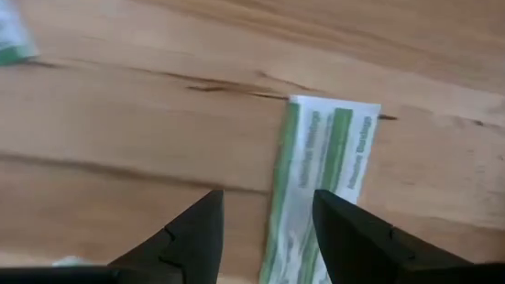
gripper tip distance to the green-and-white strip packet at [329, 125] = 1.4 inches
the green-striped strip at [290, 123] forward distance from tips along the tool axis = 0.4 inches
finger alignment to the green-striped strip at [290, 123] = 0.2 inches right; 1.0 inches up
